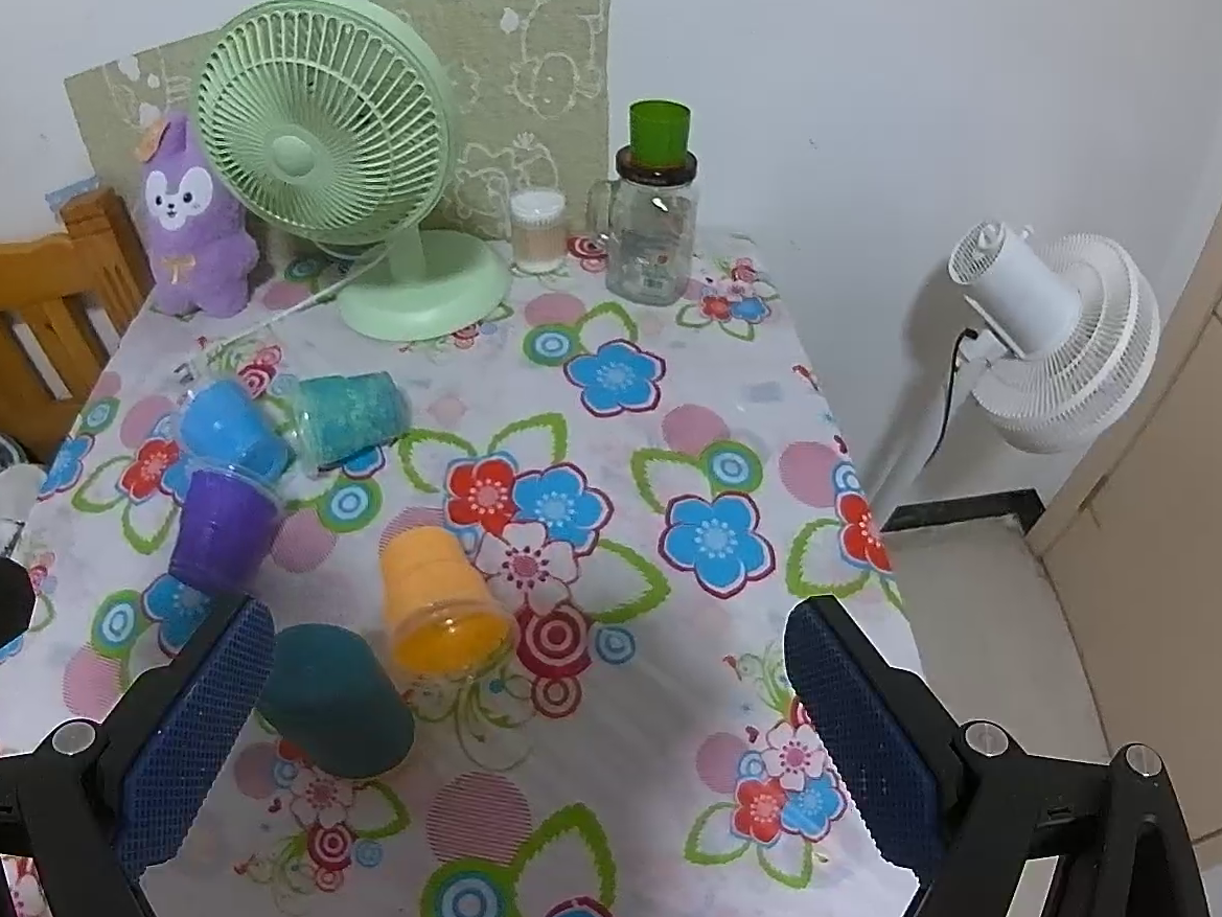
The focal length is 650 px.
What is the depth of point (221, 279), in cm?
61.0
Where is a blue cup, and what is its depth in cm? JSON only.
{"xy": [231, 430], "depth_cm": 44.5}
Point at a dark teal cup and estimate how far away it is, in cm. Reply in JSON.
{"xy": [336, 715], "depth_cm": 25.7}
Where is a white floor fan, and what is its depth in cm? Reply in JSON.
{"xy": [1046, 334], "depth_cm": 55.1}
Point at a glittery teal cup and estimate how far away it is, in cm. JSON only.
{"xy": [351, 417], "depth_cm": 45.7}
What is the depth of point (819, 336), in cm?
82.2
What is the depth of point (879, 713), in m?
0.076
